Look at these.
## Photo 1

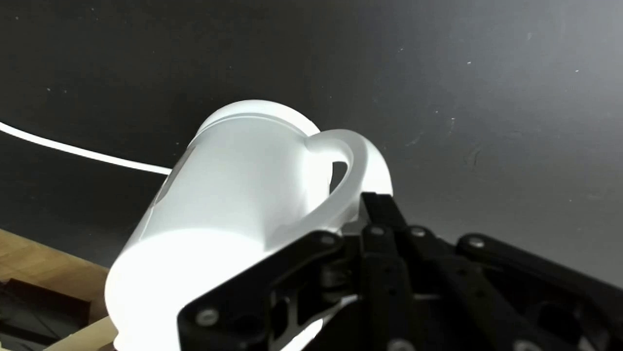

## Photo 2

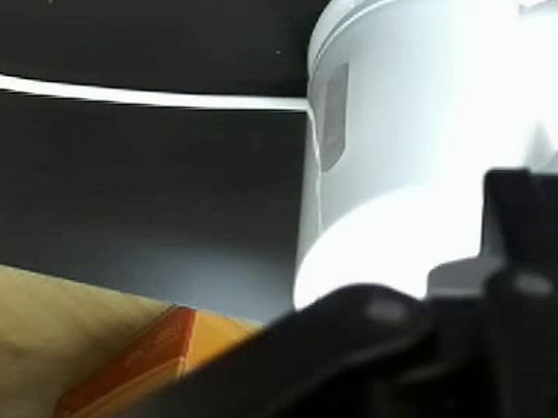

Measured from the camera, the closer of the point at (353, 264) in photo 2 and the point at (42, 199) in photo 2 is the point at (353, 264) in photo 2.
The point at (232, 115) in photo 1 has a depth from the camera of 11.9 inches.
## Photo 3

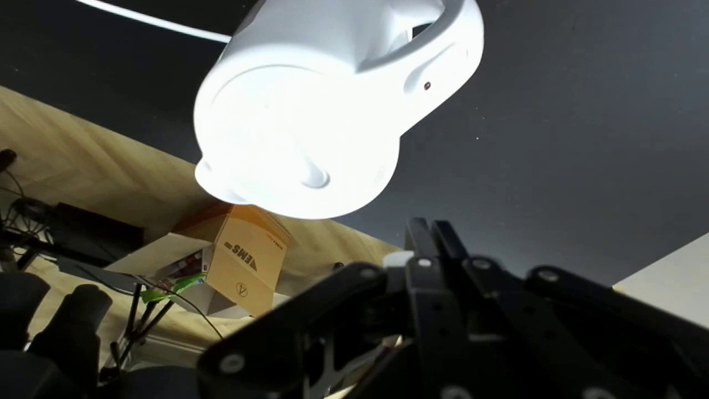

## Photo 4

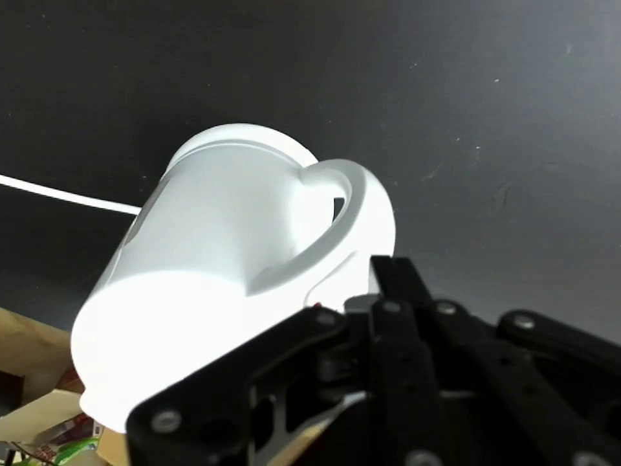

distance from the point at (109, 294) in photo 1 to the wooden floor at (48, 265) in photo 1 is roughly 70.4 inches
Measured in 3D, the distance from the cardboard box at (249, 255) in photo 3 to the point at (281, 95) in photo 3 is 54.2 inches.
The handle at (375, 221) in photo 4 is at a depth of 9.0 inches.
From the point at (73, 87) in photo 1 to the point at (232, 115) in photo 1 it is 6.0 inches.
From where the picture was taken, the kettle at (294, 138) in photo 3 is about 9.1 inches away.
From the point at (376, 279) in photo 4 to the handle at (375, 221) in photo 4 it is 3.1 inches.
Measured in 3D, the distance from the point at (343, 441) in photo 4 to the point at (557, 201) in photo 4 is 13.5 inches.
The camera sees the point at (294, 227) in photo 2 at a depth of 25.4 inches.
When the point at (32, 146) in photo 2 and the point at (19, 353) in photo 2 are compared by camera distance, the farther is the point at (19, 353) in photo 2.
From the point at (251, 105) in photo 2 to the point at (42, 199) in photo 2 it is 6.0 inches.
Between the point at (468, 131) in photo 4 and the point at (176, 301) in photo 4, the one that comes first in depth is the point at (176, 301) in photo 4.
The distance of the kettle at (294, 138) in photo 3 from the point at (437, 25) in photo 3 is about 3.9 inches.
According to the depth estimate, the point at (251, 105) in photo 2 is 22.9 inches from the camera.
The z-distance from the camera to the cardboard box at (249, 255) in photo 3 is 59.9 inches.
